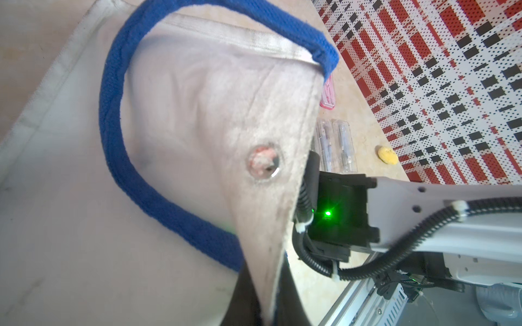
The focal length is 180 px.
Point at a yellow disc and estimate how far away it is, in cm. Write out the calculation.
Pixel: (388, 156)
Edges: (380, 147), (396, 164)
Size in the image = sqrt((396 - 380)**2 + (164 - 147)**2) = 23 px
Real size ~ 7.0 cm
Distance from the camera = focal length * real size / size in the image = 180 * 7.0 / 23 = 54.8 cm
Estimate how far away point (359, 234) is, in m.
0.157
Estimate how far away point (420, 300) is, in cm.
44.9
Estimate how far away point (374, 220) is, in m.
0.156
